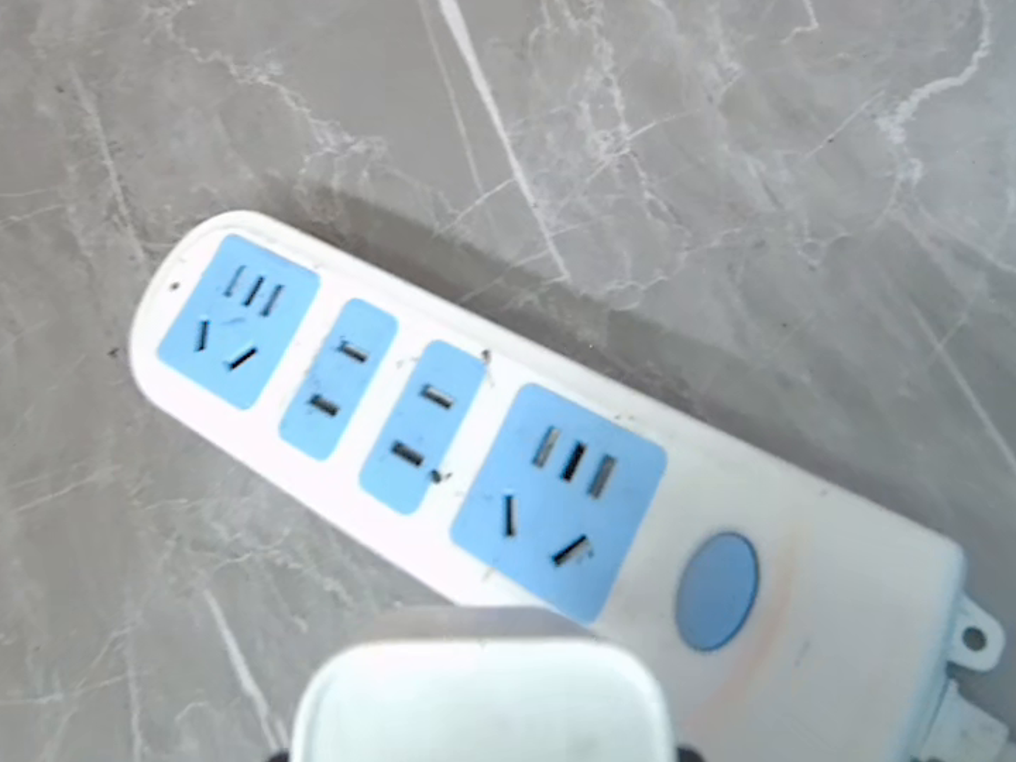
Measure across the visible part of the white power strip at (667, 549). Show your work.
Real size ≈ 18.7 cm
Endpoints: (189, 233), (933, 725)
Size in the image = √((933 - 189)² + (725 - 233)²) = 892 px
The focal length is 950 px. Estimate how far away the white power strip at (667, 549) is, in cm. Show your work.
Distance = focal length × real size / size in the image = 950 × 18.7 / 892 = 19.9 cm
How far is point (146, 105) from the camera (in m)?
0.31
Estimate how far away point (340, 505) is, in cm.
19.8
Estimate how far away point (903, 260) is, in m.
0.21
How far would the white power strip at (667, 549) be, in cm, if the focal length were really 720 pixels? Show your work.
Distance = focal length × real size / size in the image = 720 × 18.7 / 892 = 15.1 cm
